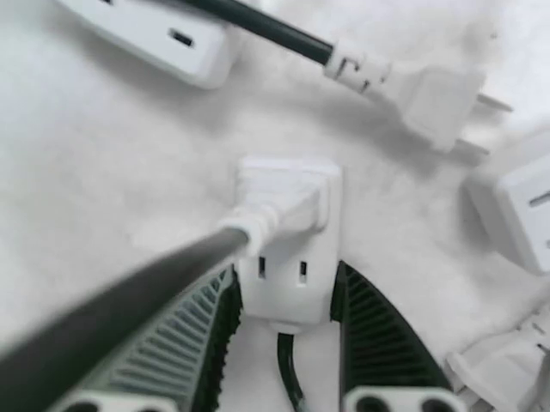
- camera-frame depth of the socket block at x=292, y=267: 4 inches
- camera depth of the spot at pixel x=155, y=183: 5 inches
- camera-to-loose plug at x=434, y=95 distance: 4 inches
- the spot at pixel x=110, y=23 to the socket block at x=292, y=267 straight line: 3 inches
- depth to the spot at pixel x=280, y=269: 4 inches
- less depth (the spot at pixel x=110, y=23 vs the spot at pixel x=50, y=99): The spot at pixel x=110, y=23
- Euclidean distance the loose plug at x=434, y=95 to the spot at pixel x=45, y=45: 5 inches
